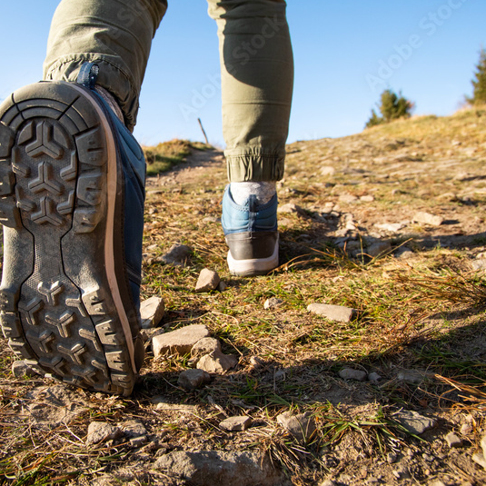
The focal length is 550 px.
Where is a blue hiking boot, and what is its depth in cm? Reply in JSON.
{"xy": [71, 233], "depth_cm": 50.3}
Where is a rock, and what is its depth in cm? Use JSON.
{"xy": [218, 469], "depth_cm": 44.8}
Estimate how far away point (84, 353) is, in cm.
51.2
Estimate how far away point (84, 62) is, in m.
0.571
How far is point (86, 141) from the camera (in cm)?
49.3
